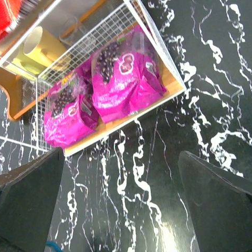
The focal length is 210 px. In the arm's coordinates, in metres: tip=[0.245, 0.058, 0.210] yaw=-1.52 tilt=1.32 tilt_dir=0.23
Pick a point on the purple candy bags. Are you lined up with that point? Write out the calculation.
Purple candy bags: pixel (129, 78)
Spot straight below the gripper: (198, 183)
Error right in the picture ≈ -0.063 m
Error up in the picture ≈ 0.163 m
Picture right, in the arm's axes = (cos(yaw), sin(yaw)) = (cos(-1.52), sin(-1.52)) = (0.051, -0.999)
Picture up, in the arm's axes = (-sin(yaw), cos(yaw)) = (0.999, 0.051)
Move = error right · picture right + error up · picture up = -0.063 · (0.051, -0.999) + 0.163 · (0.999, 0.051) = (0.160, 0.071) m
Target = tip + move = (0.245, 0.058) + (0.160, 0.071) = (0.405, 0.129) m
Distance to move = √(0.160² + 0.071²) = 0.175 m
Lined up (within 0.02 m)? 0.175 ≥ 0.02, so no
